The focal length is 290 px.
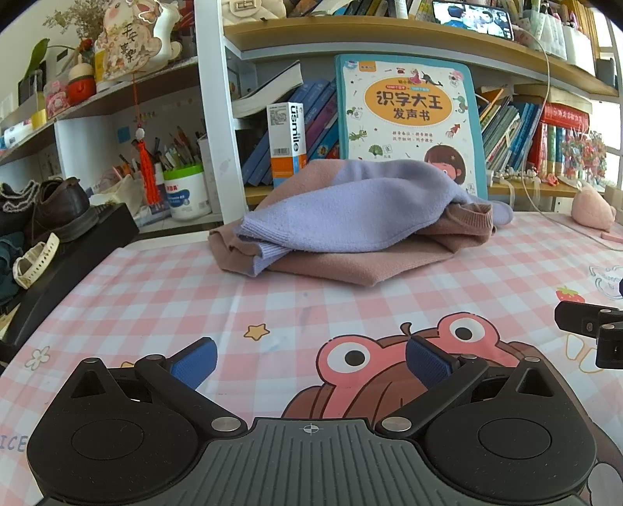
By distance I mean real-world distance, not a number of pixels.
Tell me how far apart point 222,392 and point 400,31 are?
0.548 metres

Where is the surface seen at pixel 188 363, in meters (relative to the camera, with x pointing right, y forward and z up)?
(-0.050, 0.106, -0.039)

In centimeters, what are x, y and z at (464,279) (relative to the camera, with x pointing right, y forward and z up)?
(15.0, 26.0, -1.1)

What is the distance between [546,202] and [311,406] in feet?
2.013

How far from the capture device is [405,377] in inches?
6.61

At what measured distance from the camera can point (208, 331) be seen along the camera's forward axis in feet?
0.737

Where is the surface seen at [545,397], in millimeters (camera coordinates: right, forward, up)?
(64, 55, -36)

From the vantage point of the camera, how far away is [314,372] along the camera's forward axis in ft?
0.594

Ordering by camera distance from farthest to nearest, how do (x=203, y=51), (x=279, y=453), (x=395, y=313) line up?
(x=203, y=51) > (x=395, y=313) > (x=279, y=453)

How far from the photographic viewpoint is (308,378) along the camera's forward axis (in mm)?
176

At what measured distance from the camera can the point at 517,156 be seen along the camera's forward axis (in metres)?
0.477

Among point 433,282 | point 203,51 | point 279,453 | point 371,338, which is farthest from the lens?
point 203,51

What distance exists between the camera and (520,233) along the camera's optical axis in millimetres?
345

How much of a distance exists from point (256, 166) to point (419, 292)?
1.219 feet

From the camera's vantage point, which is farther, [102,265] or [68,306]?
[102,265]

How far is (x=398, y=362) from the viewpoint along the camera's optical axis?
0.180m

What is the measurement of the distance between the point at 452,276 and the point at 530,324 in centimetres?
9.7

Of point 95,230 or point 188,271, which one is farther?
point 95,230

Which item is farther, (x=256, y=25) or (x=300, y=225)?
(x=256, y=25)

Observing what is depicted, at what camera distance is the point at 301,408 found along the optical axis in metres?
0.156

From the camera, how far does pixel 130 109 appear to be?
596mm

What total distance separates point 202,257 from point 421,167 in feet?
1.005

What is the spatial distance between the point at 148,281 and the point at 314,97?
39.4cm
